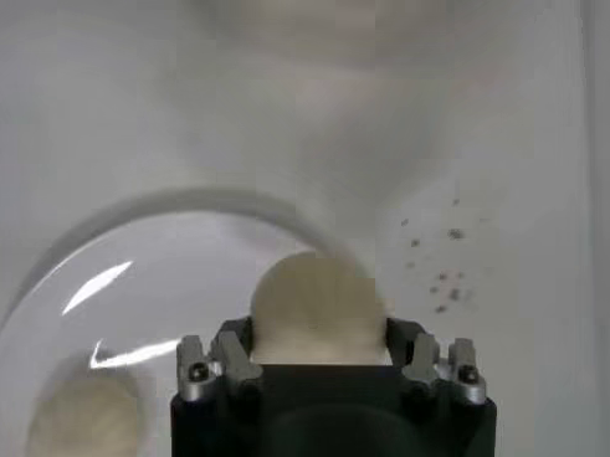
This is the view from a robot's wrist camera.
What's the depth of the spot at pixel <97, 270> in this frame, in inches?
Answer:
Looking through the camera, the spot at pixel <97, 270> is about 13 in away.
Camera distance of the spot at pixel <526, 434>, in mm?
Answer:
The spot at pixel <526, 434> has a depth from the camera of 384 mm.
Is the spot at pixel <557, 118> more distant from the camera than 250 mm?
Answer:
yep
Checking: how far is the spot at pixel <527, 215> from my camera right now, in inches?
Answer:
The camera sees the spot at pixel <527, 215> at a depth of 16 in.
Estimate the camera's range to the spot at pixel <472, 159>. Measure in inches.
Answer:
The spot at pixel <472, 159> has a depth from the camera of 16 in.
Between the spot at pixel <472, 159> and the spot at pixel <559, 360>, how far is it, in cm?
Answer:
The distance separating the spot at pixel <559, 360> and the spot at pixel <472, 159> is roughly 21 cm.
